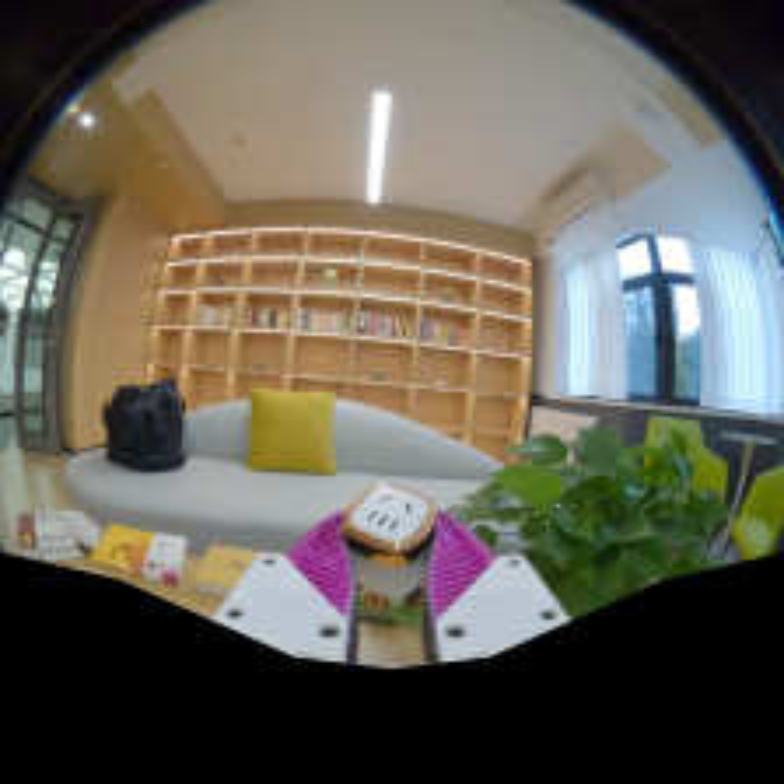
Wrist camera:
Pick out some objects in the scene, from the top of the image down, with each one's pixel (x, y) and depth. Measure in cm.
- white air conditioner: [586, 194], 159.9 cm
- wooden bookshelf: [435, 334], 289.9 cm
- white curtain: [596, 348], 237.1 cm
- black bag: [145, 421], 82.3 cm
- yellow pillow: [292, 428], 126.3 cm
- grey sofa: [211, 498], 80.8 cm
- white book: [166, 554], 37.5 cm
- yellow book: [222, 565], 41.1 cm

